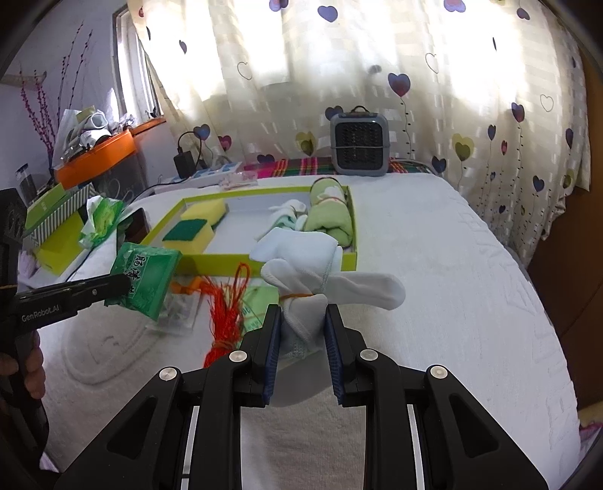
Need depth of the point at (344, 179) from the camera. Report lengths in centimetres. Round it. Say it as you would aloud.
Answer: forty-three centimetres
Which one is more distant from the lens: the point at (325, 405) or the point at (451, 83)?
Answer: the point at (451, 83)
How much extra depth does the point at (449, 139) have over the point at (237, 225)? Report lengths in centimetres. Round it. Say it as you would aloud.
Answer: thirteen centimetres
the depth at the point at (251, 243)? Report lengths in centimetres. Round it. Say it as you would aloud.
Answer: twenty-eight centimetres
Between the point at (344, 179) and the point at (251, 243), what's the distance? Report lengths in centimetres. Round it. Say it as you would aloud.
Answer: twenty-four centimetres
